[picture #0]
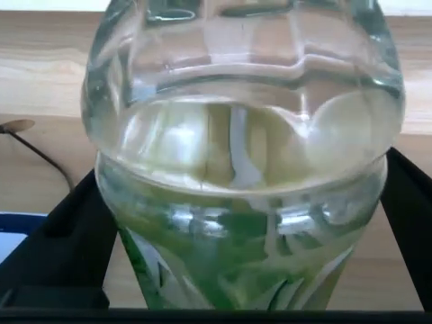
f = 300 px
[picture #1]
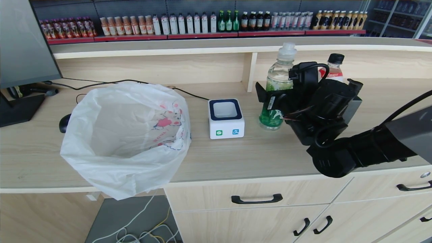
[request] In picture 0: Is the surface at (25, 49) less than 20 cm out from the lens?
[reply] No.
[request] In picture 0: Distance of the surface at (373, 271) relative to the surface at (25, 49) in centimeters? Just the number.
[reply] 51.8
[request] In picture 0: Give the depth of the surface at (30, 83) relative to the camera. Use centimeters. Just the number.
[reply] 46.5
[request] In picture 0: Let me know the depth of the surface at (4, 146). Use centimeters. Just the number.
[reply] 40.1
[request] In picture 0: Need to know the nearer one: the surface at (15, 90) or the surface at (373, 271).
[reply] surface at (373, 271)
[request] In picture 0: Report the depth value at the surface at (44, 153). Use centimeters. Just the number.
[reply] 38.2
